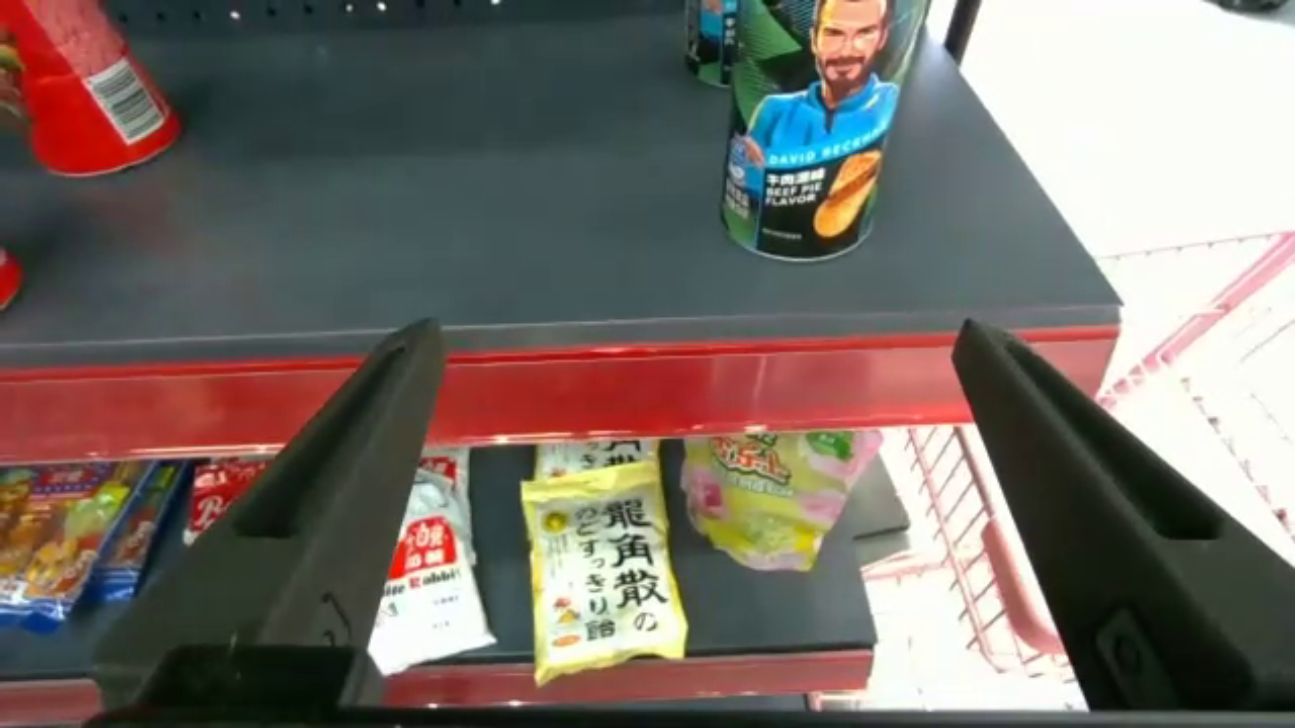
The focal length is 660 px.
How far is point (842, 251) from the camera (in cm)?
29.4
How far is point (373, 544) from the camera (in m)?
0.092
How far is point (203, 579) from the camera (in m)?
0.070
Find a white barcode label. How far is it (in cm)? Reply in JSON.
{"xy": [118, 92], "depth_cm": 32.0}
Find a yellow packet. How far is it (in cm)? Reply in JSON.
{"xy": [603, 589], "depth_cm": 59.3}
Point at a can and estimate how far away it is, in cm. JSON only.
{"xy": [824, 49], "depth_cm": 21.8}
